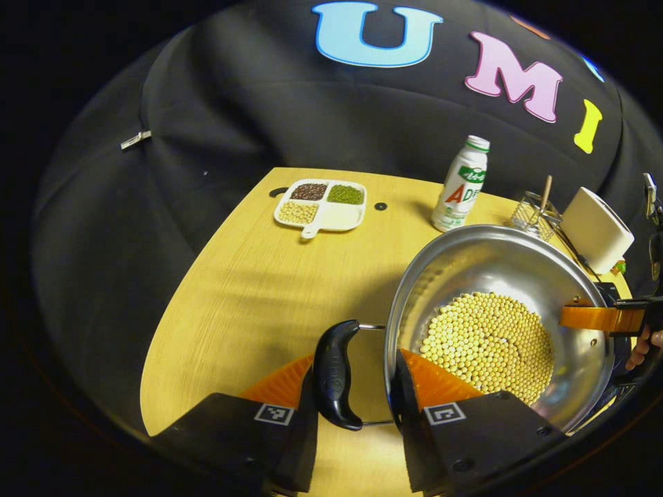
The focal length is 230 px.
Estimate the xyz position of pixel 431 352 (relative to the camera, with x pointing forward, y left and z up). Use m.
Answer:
(0.175, -0.093, -0.114)

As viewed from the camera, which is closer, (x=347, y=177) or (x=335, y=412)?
(x=335, y=412)

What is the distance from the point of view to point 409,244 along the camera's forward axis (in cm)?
36.2

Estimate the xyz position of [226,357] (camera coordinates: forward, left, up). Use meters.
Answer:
(0.213, 0.130, -0.145)

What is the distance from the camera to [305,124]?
0.497 meters

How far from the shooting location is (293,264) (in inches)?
12.75

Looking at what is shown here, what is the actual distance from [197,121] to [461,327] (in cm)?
78.6

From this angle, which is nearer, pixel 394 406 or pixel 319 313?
pixel 394 406

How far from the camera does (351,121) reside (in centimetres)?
49.7

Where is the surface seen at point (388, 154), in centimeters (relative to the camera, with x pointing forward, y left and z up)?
(57.1, -15.7, 30.9)

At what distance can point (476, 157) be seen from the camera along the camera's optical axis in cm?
26.6

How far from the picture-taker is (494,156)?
19.91 inches

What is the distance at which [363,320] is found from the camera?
0.260 metres

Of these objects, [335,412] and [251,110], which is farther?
[251,110]

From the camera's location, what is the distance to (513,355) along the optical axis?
0.514ft

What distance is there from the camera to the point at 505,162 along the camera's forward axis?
1.669 feet

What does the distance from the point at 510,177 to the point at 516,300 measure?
61.9 cm

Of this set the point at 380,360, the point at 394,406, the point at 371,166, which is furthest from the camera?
the point at 371,166

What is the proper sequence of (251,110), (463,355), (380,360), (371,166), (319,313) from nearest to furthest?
(463,355) < (380,360) < (319,313) < (251,110) < (371,166)

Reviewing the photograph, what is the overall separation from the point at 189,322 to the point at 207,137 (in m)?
0.567

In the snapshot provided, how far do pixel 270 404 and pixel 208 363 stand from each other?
0.193 metres

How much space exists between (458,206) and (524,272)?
179 mm

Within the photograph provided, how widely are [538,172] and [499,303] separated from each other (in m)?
0.702
